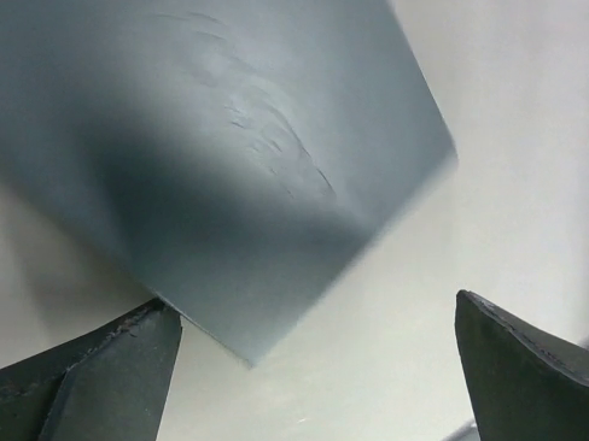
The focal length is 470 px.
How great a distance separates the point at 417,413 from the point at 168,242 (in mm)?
171

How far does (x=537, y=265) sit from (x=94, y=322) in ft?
0.73

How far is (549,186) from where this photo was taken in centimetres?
23.4

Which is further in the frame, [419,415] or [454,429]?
[454,429]

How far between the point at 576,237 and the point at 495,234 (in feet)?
0.25

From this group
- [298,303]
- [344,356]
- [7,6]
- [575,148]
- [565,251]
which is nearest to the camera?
[7,6]

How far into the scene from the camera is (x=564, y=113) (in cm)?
22.2

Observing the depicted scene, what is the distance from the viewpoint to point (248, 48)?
0.14 m

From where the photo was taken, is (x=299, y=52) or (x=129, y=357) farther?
(x=299, y=52)

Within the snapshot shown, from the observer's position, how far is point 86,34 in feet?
0.38

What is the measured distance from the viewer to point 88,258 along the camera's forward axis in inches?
5.29

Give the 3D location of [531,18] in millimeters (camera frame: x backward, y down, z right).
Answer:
(-192, -83, 97)

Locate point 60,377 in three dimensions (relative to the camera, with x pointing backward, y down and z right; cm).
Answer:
(-8.4, 2.8, -4.2)

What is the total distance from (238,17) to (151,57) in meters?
0.03

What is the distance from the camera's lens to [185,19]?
126 millimetres

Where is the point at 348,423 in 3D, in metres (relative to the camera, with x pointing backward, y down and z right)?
(-0.215, 0.095, 0.025)

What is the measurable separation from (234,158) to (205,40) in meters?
0.03

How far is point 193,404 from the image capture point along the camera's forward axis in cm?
16.8

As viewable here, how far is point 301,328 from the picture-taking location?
18.2 centimetres

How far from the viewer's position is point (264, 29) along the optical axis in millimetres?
138

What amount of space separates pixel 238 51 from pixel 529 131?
14.6cm

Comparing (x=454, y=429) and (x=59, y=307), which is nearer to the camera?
(x=59, y=307)

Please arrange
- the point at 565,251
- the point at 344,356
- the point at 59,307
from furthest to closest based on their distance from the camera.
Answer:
1. the point at 565,251
2. the point at 344,356
3. the point at 59,307
